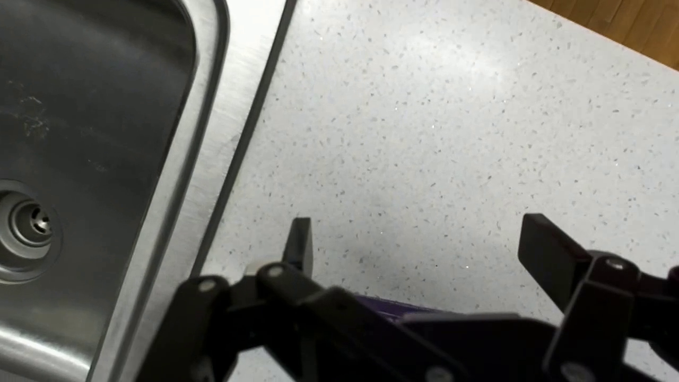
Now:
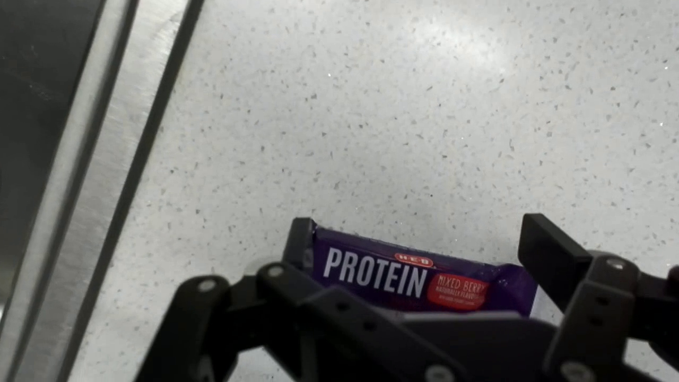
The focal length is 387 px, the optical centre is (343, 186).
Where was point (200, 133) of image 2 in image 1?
[253, 223]
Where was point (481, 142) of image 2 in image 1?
[475, 224]
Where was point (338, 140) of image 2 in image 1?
[362, 226]
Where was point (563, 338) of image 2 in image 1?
on the gripper
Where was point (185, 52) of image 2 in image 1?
[241, 162]
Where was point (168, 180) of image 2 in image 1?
[227, 259]
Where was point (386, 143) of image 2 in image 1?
[400, 227]
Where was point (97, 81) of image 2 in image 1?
[172, 186]
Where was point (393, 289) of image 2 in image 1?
hidden
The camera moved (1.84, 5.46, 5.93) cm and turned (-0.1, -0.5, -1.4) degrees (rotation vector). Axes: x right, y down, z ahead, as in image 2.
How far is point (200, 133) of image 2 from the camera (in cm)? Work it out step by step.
Match in image 1: (253, 223)
Lens distortion: small
Without the rotation = (253, 223) rotated by (0.1, 0.5, 1.4) degrees = (256, 220)
Disparity in y = 220 - 133 = 87 px
Pixels from centre = 220 - 186 = 34 px
Depth = (focal length · move down - pixels from centre · move ahead) / disparity = (387 · 5.46 - 34 · 5.93) / 87 = (2113.02 - 201.62) / 87 = 1911.4 / 87 = 22.0 cm
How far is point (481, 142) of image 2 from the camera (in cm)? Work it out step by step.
Match in image 1: (475, 224)
Lens distortion: small
Without the rotation = (475, 224) rotated by (0.1, 0.5, 1.4) degrees = (478, 227)
Disparity in y = 227 - 142 = 85 px
Pixels from centre = 227 - 186 = 41 px
Depth = (focal length · move down - pixels from centre · move ahead) / disparity = (387 · 5.46 - 41 · 5.93) / 85 = (2113.02 - 243.13) / 85 = 1869.89 / 85 = 22.0 cm
